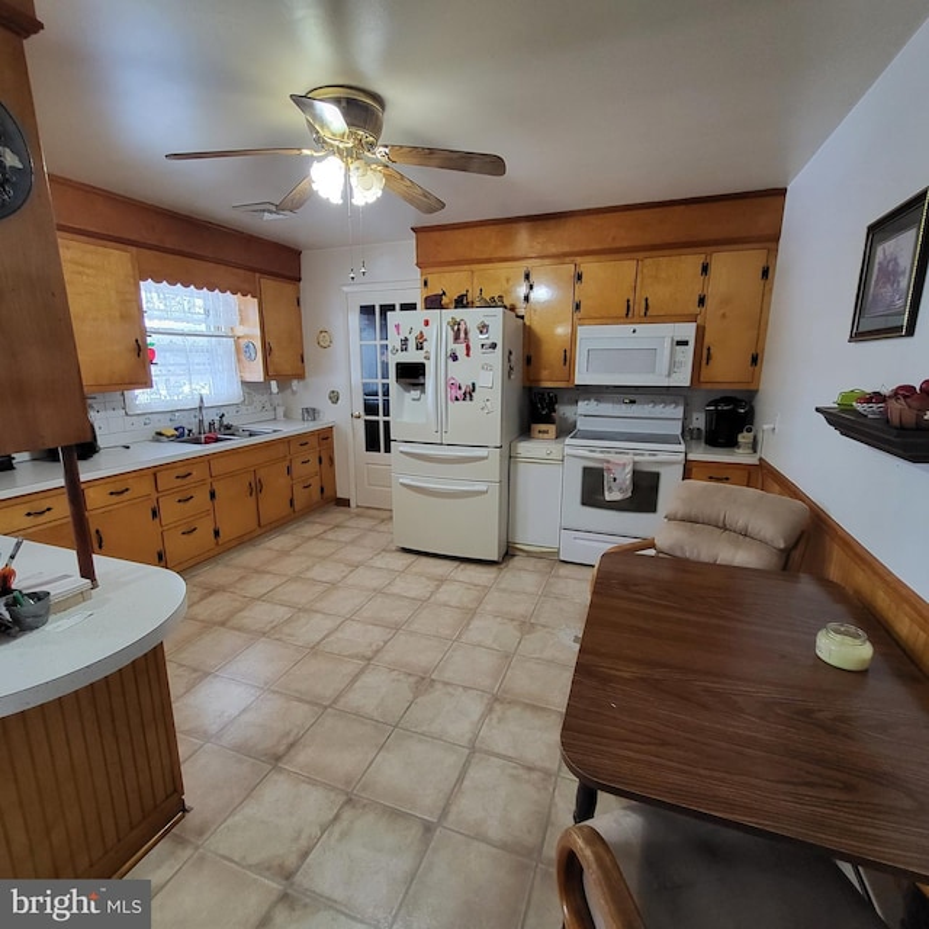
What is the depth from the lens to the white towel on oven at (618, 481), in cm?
311.9
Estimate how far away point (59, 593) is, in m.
1.22
